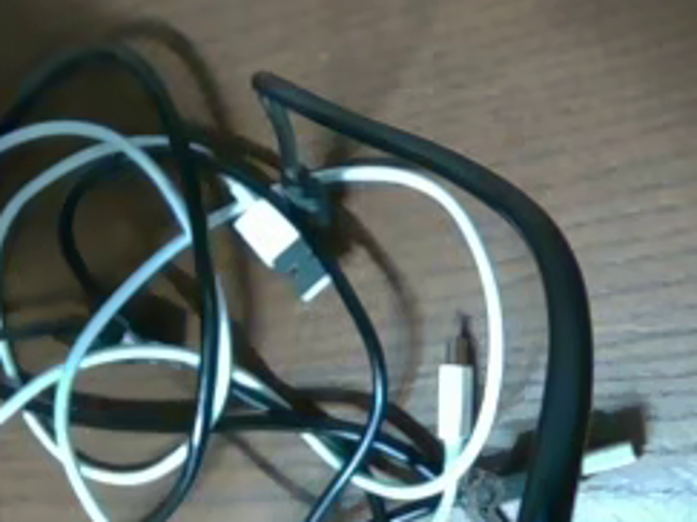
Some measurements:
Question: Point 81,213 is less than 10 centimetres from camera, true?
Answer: no

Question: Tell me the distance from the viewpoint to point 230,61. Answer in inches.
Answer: I'd estimate 9.3 inches.

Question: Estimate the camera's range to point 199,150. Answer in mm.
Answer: Close to 236 millimetres.

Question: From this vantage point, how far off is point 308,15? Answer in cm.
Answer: Somewhere near 22.7 centimetres.

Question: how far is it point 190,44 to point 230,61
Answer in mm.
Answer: That's roughly 12 millimetres.

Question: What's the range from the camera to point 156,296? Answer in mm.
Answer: About 249 millimetres.

